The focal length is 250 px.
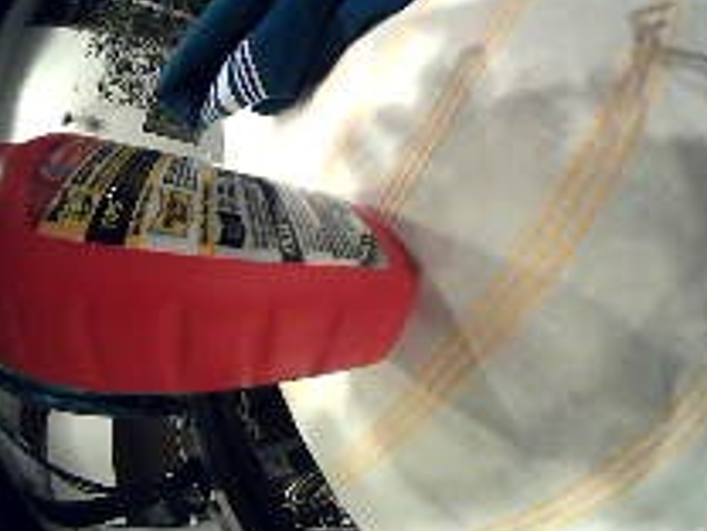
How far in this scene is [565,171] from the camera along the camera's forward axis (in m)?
0.06

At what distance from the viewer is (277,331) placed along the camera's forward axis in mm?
59

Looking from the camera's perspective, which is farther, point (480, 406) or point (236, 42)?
point (236, 42)

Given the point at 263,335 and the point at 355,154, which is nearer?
the point at 263,335

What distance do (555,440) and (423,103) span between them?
145 millimetres

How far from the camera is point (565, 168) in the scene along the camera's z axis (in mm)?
57

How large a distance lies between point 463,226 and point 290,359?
0.07 metres

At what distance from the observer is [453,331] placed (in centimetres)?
8.6

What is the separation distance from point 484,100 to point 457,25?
0.06 metres

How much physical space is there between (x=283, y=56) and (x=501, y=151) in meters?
0.18

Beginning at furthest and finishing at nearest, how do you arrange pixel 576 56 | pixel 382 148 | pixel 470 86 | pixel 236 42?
pixel 236 42
pixel 382 148
pixel 470 86
pixel 576 56

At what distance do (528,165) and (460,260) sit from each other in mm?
41

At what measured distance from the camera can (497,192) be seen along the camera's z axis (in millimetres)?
75

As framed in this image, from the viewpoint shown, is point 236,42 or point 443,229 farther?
point 236,42

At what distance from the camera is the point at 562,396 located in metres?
0.06

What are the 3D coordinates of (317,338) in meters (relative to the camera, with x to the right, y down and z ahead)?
(-0.010, 0.019, 0.068)

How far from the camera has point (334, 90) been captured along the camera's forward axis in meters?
0.17

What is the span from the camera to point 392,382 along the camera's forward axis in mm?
107

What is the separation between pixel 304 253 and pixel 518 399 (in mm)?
79

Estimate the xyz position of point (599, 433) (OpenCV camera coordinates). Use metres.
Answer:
(0.066, 0.053, 0.044)

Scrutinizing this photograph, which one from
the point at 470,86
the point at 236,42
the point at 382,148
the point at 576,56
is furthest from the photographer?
the point at 236,42

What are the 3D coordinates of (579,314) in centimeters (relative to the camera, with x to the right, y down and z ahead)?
(6.2, 1.6, 5.4)

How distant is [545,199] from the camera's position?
0.06 metres
